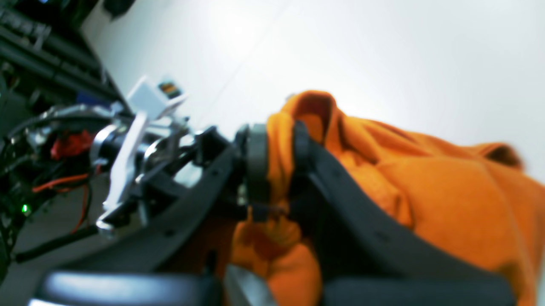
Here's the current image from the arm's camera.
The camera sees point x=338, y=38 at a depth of 25.6 cm.
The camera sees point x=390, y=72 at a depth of 21.8 cm.
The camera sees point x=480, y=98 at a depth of 17.8 cm.
